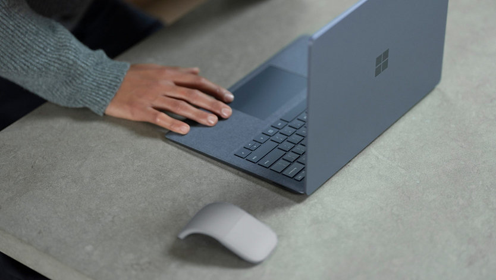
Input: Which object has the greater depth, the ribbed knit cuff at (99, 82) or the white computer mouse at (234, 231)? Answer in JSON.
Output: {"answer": "ribbed knit cuff"}
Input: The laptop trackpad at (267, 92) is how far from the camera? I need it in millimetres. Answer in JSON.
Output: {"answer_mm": 1265}
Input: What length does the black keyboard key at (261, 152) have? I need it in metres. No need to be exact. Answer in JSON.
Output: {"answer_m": 0.04}
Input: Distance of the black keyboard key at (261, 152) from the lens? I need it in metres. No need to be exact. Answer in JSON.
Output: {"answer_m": 1.14}
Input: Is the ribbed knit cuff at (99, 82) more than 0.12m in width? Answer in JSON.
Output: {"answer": false}
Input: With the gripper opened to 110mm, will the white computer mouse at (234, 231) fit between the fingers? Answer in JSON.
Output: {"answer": true}
